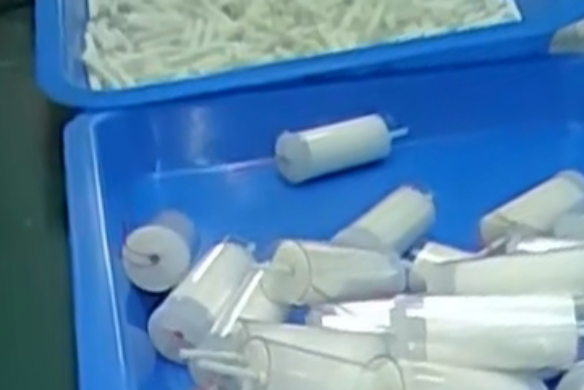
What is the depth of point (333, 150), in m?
0.47
